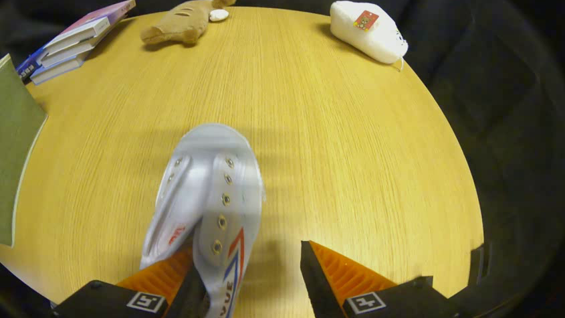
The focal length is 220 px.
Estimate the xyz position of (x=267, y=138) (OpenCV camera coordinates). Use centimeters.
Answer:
(-1.7, -2.7, 24.9)

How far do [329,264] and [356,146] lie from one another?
7.16 inches

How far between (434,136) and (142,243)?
0.436 meters

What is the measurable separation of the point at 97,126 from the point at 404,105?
479 mm

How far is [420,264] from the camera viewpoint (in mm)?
195

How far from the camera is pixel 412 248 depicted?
205 millimetres

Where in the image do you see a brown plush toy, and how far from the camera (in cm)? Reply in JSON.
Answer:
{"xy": [183, 22], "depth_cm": 29.3}

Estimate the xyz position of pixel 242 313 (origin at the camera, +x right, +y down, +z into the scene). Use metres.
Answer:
(-0.034, 0.168, 0.156)

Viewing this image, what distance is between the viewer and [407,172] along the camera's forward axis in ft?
0.833

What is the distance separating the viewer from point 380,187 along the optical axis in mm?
237

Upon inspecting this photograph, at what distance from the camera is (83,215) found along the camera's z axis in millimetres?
165

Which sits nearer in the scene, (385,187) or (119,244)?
(119,244)

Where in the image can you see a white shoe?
(206, 200)

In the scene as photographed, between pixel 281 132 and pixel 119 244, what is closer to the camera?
pixel 119 244

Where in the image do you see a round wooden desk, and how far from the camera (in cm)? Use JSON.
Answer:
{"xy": [350, 146], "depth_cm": 25.9}

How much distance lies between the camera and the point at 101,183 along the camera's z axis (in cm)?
19.0

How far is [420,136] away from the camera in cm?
29.3

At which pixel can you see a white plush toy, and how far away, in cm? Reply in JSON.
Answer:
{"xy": [370, 31], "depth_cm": 30.9}

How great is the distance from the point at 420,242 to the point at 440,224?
0.049m

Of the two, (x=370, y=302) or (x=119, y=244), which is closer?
(x=370, y=302)

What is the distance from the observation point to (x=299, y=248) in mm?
196
